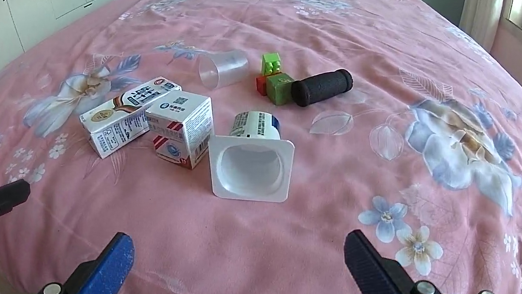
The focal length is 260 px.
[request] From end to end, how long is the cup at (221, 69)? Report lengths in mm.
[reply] I'd put the cup at (221, 69) at 70 mm.
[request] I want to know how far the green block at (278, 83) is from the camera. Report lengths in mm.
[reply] It's roughly 304 mm from the lens.
